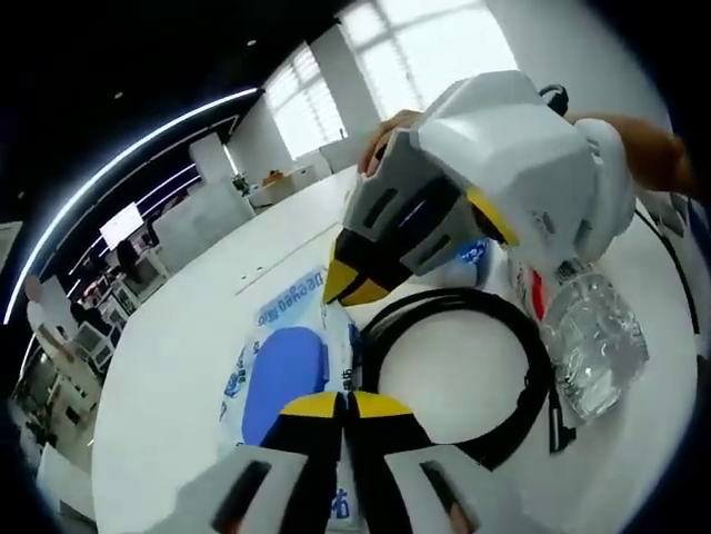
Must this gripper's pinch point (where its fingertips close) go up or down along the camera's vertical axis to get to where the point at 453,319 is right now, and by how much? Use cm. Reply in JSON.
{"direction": "up", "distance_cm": 2.3}

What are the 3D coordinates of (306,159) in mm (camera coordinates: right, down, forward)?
(-822, -2217, 3755)

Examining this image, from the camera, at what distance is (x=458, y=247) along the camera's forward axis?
0.438 ft

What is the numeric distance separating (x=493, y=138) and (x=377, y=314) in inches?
6.13

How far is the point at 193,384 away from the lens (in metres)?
0.204

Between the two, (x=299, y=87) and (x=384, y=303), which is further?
(x=299, y=87)

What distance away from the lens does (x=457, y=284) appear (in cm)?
18.5

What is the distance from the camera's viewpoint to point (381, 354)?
162 mm

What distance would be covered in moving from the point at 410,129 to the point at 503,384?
0.478ft

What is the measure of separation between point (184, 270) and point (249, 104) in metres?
5.166

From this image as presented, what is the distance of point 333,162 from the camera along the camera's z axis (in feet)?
4.640

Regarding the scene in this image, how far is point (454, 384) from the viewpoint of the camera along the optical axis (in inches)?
4.94

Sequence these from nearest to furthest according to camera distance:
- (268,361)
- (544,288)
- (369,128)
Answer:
(544,288)
(268,361)
(369,128)

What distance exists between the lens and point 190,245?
2.845 ft

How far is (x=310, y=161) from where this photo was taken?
3.697 metres

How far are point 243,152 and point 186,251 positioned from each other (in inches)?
223.27

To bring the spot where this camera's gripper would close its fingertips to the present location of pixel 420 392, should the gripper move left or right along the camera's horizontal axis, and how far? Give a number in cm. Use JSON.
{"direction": "right", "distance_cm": 4.5}

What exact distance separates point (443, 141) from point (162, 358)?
43.0cm

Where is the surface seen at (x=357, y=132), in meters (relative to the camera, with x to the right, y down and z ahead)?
(0.070, -1.944, 2.598)

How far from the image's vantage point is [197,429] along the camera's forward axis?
5.98 inches

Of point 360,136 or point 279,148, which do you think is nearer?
point 360,136

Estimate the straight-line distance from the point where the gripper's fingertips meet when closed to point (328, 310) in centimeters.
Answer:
6.1

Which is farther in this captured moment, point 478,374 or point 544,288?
point 478,374

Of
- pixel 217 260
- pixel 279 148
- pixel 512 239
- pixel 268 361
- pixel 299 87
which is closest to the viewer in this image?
pixel 512 239

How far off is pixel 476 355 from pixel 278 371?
13.9cm

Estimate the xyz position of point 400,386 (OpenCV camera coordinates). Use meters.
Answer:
(0.031, 0.067, 0.139)

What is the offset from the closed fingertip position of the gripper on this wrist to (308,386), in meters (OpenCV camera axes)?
(-0.024, 0.012, 0.006)
